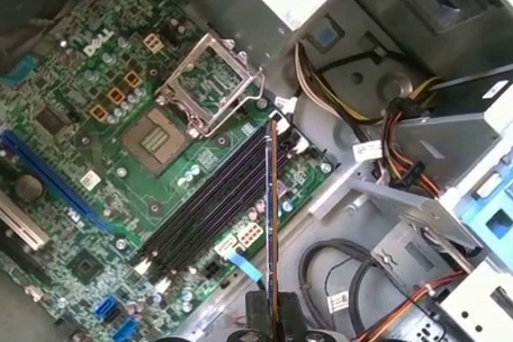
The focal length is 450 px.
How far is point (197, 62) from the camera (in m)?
0.34
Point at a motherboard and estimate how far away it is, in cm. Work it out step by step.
Pixel: (104, 174)
Opposite edges: (10, 276), (235, 52)
Span in pixels = sqrt((235 - 10)^2 + (276 - 52)^2) = 317 px
Physical span ≈ 24.7 cm
Distance from the camera = focal length * physical span / span in pixels = 450 * 24.7 / 317 = 35.1 cm
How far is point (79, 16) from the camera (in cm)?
34.1
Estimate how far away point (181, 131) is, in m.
0.35
